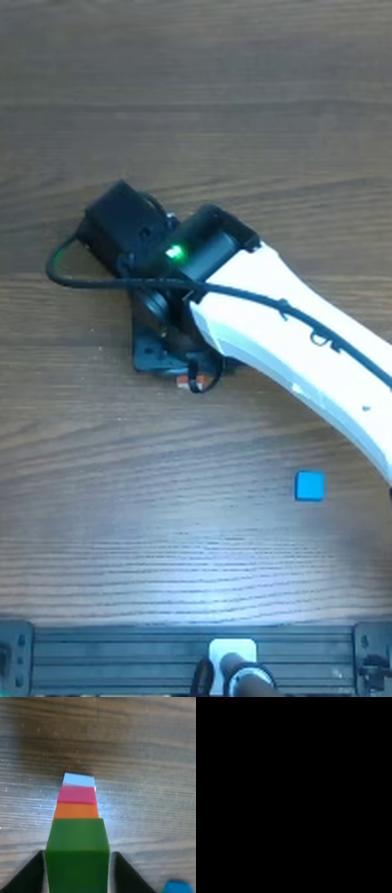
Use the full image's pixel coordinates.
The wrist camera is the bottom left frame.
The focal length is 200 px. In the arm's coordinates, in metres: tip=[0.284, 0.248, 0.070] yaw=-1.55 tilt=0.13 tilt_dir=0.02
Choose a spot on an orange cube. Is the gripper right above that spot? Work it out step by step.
Orange cube: pixel (76, 810)
Going straight down, the gripper lands at: (78, 860)
Gap right in the image: about -0.003 m
Gap up in the image: about 0.018 m
Image right, in the arm's axes = (cos(yaw), sin(yaw)) = (cos(-1.55), sin(-1.55)) = (0.021, -1.000)
Image up, in the arm's axes = (-sin(yaw), cos(yaw)) = (1.000, 0.021)
Move = gap right * image right + gap up * image up = -0.003 * (0.021, -1.000) + 0.018 * (1.000, 0.021) = (0.018, 0.003) m
New position = tip + move = (0.284, 0.248) + (0.018, 0.003) = (0.302, 0.251) m
Distance to move = sqrt(0.018^2 + 0.003^2) = 0.018 m
Lined up (within 0.02 m)? 0.018 < 0.02, so yes
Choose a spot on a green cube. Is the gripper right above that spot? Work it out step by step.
Green cube: pixel (77, 853)
Going straight down, the gripper lands at: (78, 860)
Gap right in the image: about -0.001 m
Gap up in the image: about 0.014 m
Image right, in the arm's axes = (cos(yaw), sin(yaw)) = (cos(-1.55), sin(-1.55)) = (0.021, -1.000)
Image up, in the arm's axes = (-sin(yaw), cos(yaw)) = (1.000, 0.021)
Move = gap right * image right + gap up * image up = -0.001 * (0.021, -1.000) + 0.014 * (1.000, 0.021) = (0.014, 0.001) m
New position = tip + move = (0.284, 0.248) + (0.014, 0.001) = (0.298, 0.249) m
Distance to move = sqrt(0.014^2 + 0.001^2) = 0.014 m
Lined up (within 0.02 m)? 0.014 < 0.02, so yes
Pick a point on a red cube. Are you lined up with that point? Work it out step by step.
Red cube: pixel (77, 793)
Going straight down, the gripper lands at: (78, 860)
Gap right in the image: about -0.002 m
Gap up in the image: about 0.020 m
Image right, in the arm's axes = (cos(yaw), sin(yaw)) = (cos(-1.55), sin(-1.55)) = (0.021, -1.000)
Image up, in the arm's axes = (-sin(yaw), cos(yaw)) = (1.000, 0.021)
Move = gap right * image right + gap up * image up = -0.002 * (0.021, -1.000) + 0.020 * (1.000, 0.021) = (0.020, 0.002) m
New position = tip + move = (0.284, 0.248) + (0.020, 0.002) = (0.304, 0.250) m
Distance to move = sqrt(0.020^2 + 0.002^2) = 0.02010 m
Lined up (within 0.02 m)? 0.02010 >= 0.02, so no
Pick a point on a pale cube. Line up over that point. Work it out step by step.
Pale cube: pixel (79, 780)
Going straight down, the gripper lands at: (78, 860)
Gap right in the image: about -0.001 m
Gap up in the image: about 0.023 m
Image right, in the arm's axes = (cos(yaw), sin(yaw)) = (cos(-1.55), sin(-1.55)) = (0.021, -1.000)
Image up, in the arm's axes = (-sin(yaw), cos(yaw)) = (1.000, 0.021)
Move = gap right * image right + gap up * image up = -0.001 * (0.021, -1.000) + 0.023 * (1.000, 0.021) = (0.023, 0.001) m
New position = tip + move = (0.284, 0.248) + (0.023, 0.001) = (0.307, 0.249) m
Distance to move = sqrt(0.023^2 + 0.001^2) = 0.023 m
Lined up to begin with (within 0.02 m)? 0.023 >= 0.02, so no
